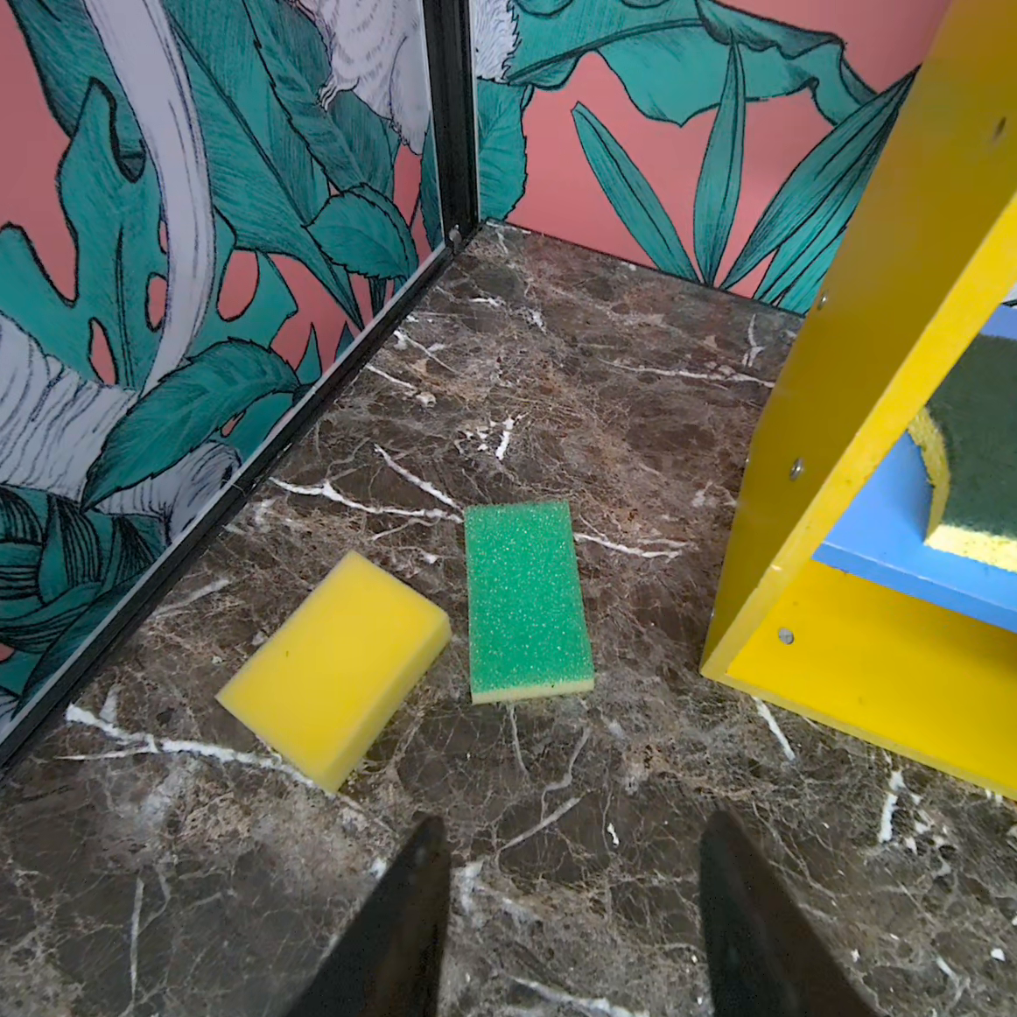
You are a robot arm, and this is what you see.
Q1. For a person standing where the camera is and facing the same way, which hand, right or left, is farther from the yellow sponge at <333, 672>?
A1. right

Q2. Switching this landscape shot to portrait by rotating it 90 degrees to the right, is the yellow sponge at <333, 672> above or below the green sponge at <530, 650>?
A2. above

